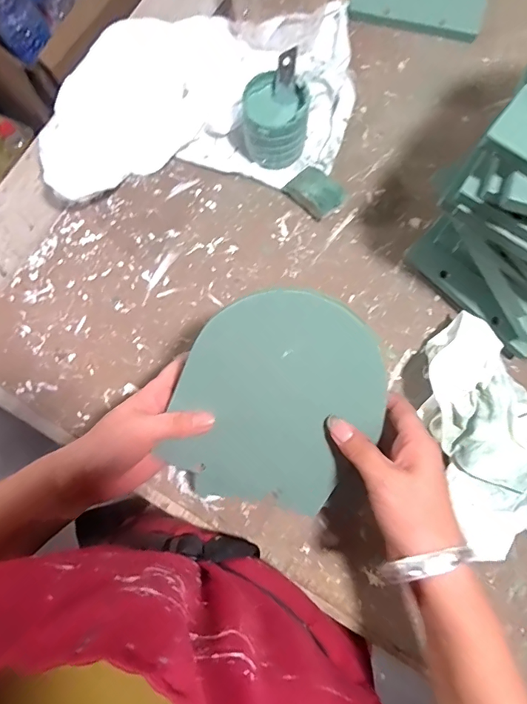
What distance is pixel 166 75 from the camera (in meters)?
0.464

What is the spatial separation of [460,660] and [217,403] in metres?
0.219

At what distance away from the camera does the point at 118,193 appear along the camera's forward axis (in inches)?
18.43

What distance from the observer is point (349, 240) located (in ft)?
1.495

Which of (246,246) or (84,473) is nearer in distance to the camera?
(84,473)

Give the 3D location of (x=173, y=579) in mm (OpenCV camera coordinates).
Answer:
(-48, 121, 237)

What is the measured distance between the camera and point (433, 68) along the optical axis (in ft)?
1.627

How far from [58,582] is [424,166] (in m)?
0.485

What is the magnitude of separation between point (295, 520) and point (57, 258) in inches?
13.76

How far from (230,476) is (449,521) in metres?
0.166

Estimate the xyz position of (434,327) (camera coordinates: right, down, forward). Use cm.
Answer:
(16.8, -2.4, 43.6)

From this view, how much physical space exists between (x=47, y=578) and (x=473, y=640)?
9.38 inches

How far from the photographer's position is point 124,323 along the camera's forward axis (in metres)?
0.441

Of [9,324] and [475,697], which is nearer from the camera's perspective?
[475,697]

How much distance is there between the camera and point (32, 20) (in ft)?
3.403

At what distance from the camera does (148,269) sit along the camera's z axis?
1.484ft

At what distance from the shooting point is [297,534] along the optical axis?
39.8 cm

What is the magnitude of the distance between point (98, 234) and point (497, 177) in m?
0.367

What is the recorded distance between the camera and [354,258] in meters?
0.451

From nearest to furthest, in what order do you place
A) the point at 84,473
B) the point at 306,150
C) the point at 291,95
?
1. the point at 84,473
2. the point at 291,95
3. the point at 306,150

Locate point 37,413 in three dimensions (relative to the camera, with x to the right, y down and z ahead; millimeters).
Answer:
(-218, 60, 428)

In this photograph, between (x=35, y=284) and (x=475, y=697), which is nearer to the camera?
(x=475, y=697)

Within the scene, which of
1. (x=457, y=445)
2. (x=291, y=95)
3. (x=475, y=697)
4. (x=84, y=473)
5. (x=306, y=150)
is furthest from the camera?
(x=306, y=150)
